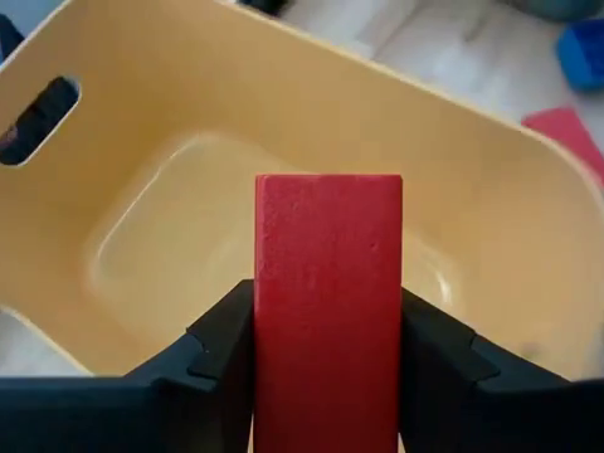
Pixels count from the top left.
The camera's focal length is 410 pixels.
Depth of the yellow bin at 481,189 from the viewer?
200 mm
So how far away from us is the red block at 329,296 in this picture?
82 mm
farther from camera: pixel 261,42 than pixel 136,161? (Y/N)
N
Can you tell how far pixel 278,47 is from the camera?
195 mm
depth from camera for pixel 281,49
196 mm
